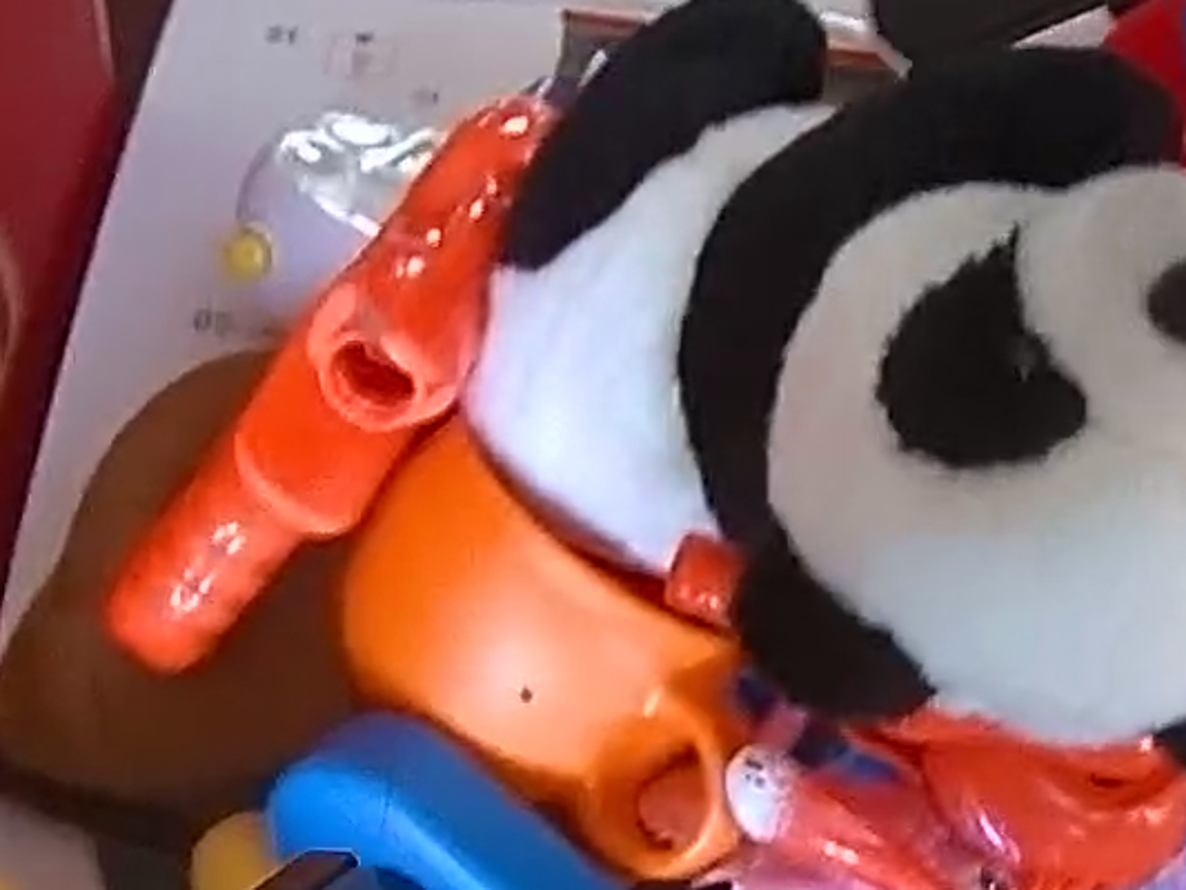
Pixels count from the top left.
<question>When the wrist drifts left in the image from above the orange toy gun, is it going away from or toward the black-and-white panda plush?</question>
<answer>Away from.</answer>
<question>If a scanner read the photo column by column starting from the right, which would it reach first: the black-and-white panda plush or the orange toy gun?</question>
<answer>The black-and-white panda plush.</answer>
